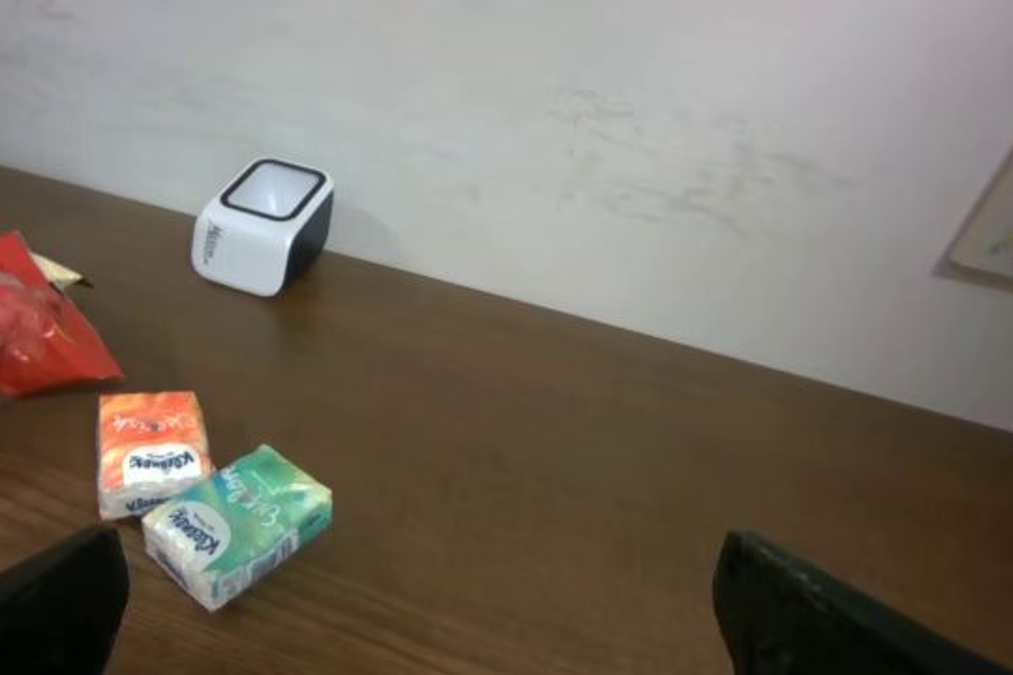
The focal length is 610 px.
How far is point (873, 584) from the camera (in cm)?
36.6
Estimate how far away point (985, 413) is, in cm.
58.4
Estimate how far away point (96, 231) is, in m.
0.59
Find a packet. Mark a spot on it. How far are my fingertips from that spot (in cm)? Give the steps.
Where the fingertips would meet: at (417, 558), depth ≈ 9.5 cm
Packet: at (229, 527), depth ≈ 27.5 cm
Ahead = object depth - fingertip depth = 27.5 - 9.5 = 18.0 cm
Right of the fingertips ≈ -8.5 cm
Down from the fingertips ≈ 5.2 cm
Distance = √(ahead² + right² + down²) = √(18.0² + (-8.5)² + 5.2²) = 20.6 cm
